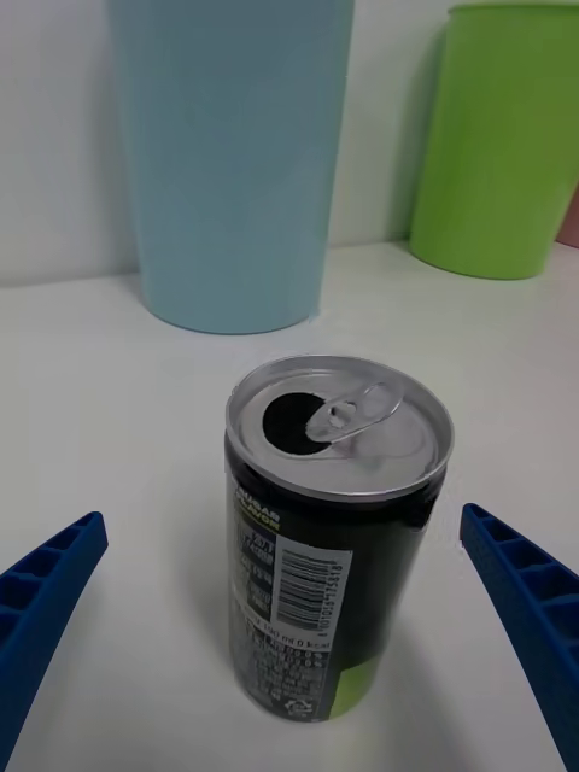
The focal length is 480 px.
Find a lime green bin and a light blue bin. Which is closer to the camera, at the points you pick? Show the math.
Lime green bin: pixel (501, 164), depth: about 42.9 cm
Light blue bin: pixel (232, 140), depth: about 27.9 cm
Compare the depths: 27.9 < 42.9
Closer to the camera: light blue bin
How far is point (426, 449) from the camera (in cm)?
10.3
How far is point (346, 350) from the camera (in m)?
0.345
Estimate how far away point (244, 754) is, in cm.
13.6
